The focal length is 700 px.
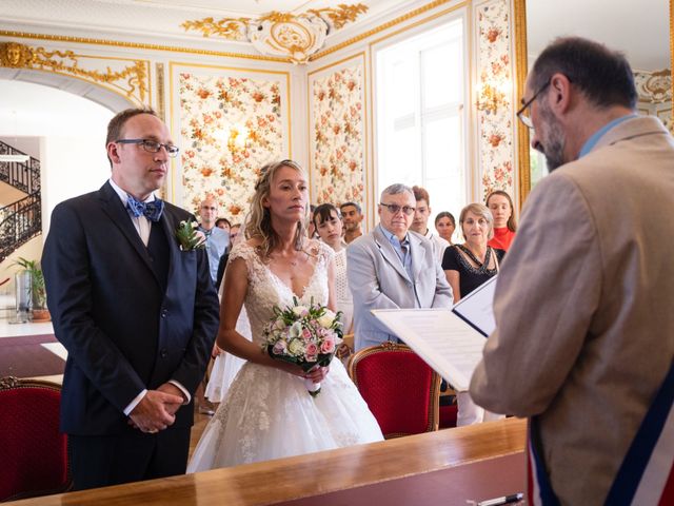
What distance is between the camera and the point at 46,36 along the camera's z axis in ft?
26.2

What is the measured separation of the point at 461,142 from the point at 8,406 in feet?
19.7

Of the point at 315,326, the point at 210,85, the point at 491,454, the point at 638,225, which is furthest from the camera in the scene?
the point at 210,85

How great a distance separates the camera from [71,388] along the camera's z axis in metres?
2.04

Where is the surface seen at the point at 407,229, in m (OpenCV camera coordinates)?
(0.39, -0.13, 3.91)

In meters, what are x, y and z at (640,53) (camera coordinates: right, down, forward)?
(2.06, -1.35, 4.75)

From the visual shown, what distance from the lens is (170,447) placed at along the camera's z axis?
7.02ft

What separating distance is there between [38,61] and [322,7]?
3.29m

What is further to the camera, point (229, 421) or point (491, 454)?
point (229, 421)

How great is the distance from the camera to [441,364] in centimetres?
139

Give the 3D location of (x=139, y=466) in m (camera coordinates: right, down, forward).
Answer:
(-0.58, 0.63, 2.07)

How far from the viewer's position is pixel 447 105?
25.0ft

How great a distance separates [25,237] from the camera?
18.0m

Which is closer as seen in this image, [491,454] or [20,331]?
[491,454]

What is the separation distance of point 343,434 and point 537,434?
1449 mm

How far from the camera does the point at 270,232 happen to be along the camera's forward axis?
283cm

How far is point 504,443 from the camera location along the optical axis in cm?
191

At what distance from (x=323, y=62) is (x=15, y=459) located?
7710 millimetres

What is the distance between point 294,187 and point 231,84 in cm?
670

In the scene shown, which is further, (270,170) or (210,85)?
(210,85)

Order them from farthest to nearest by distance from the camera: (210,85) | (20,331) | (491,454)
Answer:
(20,331) → (210,85) → (491,454)

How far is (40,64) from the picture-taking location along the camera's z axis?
800cm

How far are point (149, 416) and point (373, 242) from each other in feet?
6.72
